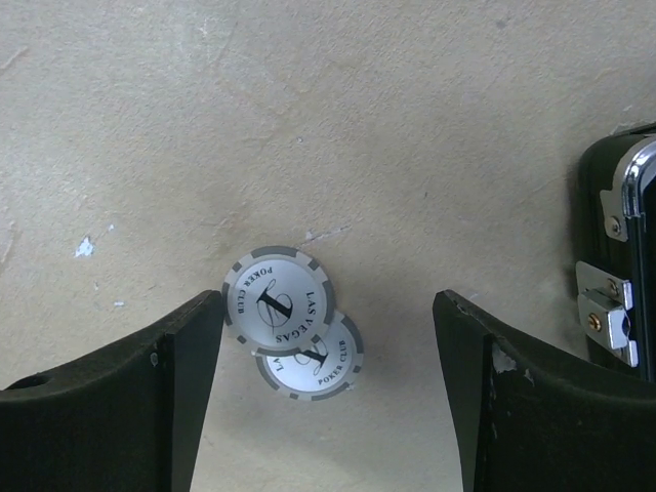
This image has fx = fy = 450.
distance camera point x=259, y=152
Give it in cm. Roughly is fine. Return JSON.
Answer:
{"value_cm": 15}
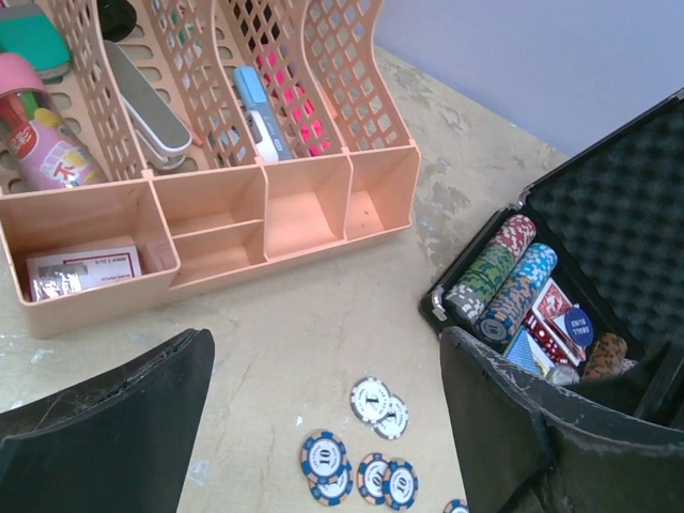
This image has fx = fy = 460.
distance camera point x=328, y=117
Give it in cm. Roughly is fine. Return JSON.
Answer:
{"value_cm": 39}
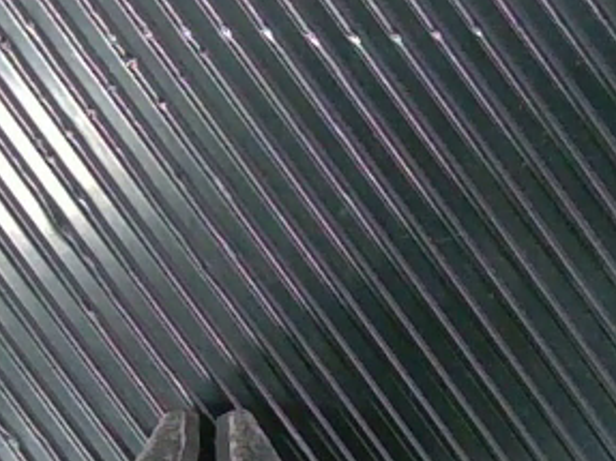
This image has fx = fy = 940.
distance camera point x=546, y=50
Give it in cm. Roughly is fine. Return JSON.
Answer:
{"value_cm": 15}
